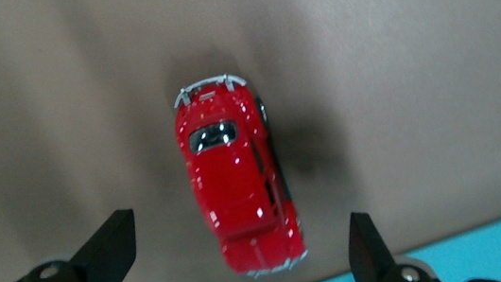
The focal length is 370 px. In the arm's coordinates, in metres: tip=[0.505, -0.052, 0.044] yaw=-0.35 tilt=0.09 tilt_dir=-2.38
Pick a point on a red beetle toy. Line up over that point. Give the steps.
Red beetle toy: pixel (236, 174)
Where the gripper would land: (246, 218)
Offset right in the picture ≈ -0.003 m
Offset up in the picture ≈ 0.021 m
Picture right, in the arm's axes = (cos(yaw), sin(yaw)) = (cos(-0.35), sin(-0.35)) = (0.939, -0.343)
Picture up, in the arm's axes = (-sin(yaw), cos(yaw)) = (0.343, 0.939)
Move = offset right × picture right + offset up × picture up = -0.003 × (0.939, -0.343) + 0.021 × (0.343, 0.939) = (0.004, 0.021) m
Target = tip + move = (0.505, -0.052) + (0.004, 0.021) = (0.509, -0.031) m
Length of the move = √(0.004² + 0.021²) = 0.021 m
Lined up before moving (within 0.02 m)? 0.021 ≥ 0.02, so no
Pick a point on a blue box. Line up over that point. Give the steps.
Blue box: pixel (494, 257)
Where the gripper would land: (246, 218)
Offset right in the picture ≈ 0.139 m
Offset up in the picture ≈ -0.047 m
Picture right, in the arm's axes = (cos(yaw), sin(yaw)) = (cos(-0.35), sin(-0.35)) = (0.939, -0.343)
Picture up, in the arm's axes = (-sin(yaw), cos(yaw)) = (0.343, 0.939)
Move = offset right × picture right + offset up × picture up = 0.139 × (0.939, -0.343) + (-0.047) × (0.343, 0.939) = (0.114, -0.092) m
Target = tip + move = (0.505, -0.052) + (0.114, -0.092) = (0.619, -0.144) m
Length of the move = √(0.114² + (-0.092)²) = 0.146 m
Lined up before moving (within 0.02 m)? 0.146 ≥ 0.02, so no
